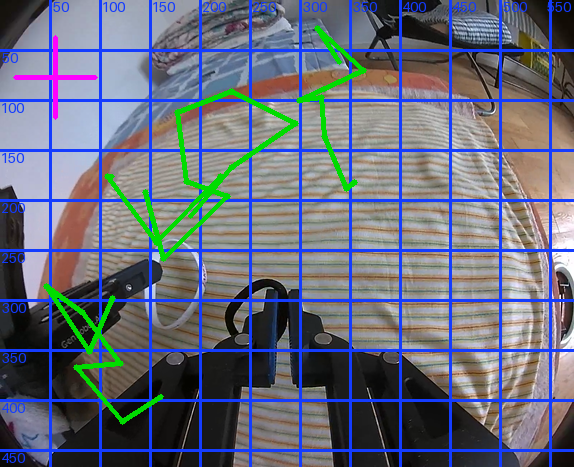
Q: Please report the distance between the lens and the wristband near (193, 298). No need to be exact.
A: Approximately 0.16 m
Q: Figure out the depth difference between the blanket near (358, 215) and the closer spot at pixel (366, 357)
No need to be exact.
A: Approximately 0.09 m
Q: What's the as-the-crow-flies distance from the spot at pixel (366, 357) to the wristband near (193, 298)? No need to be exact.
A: Approximately 0.14 m
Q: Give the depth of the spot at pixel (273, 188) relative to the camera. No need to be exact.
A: Approximately 0.19 m
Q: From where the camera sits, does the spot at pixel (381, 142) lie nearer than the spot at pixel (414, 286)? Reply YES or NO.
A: NO
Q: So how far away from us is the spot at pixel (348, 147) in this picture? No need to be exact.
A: Approximately 0.19 m
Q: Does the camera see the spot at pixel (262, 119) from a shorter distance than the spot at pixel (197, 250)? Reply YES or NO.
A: NO
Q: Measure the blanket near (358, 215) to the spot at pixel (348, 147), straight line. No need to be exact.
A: Approximately 0.08 m
